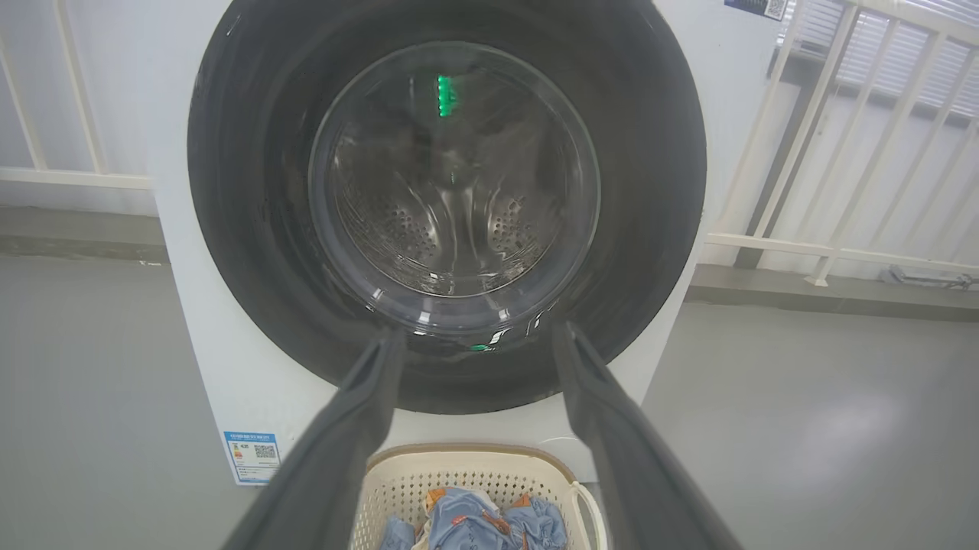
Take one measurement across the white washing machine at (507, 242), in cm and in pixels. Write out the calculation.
Real size ≈ 55.1 cm
Edge pixels: (167, 242), (699, 242)
Size in pixels = 699 - 167 = 532 px
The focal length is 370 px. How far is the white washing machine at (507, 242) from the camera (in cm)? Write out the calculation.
Distance from the camera = focal length · real size / size in pixels = 370 · 55.1 / 532 = 38.3 cm
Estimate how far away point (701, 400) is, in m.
0.909
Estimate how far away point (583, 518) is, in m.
0.467
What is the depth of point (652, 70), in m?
0.308
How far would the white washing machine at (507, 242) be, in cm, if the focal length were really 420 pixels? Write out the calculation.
Distance from the camera = focal length · real size / size in pixels = 420 · 55.1 / 532 = 43.5 cm
